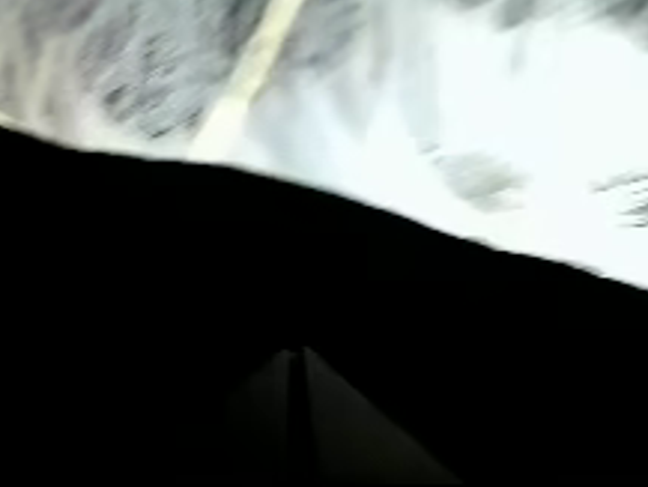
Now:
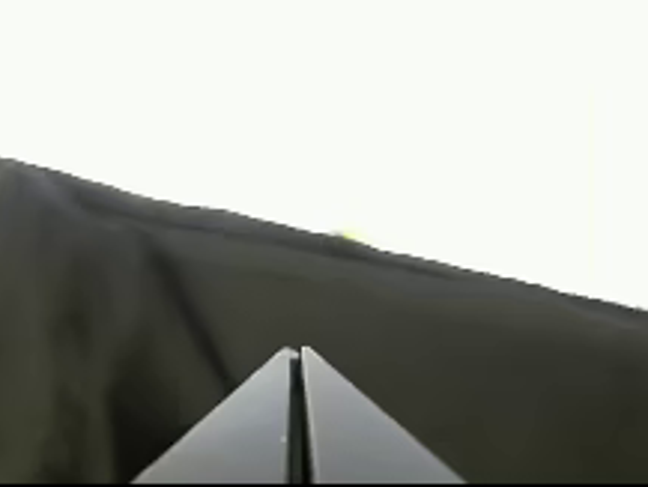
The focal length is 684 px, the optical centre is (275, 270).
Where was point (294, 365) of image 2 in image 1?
on the gripper
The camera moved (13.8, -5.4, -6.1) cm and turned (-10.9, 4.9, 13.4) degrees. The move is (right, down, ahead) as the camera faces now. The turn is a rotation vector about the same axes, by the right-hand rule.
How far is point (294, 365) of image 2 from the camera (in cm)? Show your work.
In image 1: it moves with the camera, so can't triangulate
Estimated depth ≈ 15.6 cm
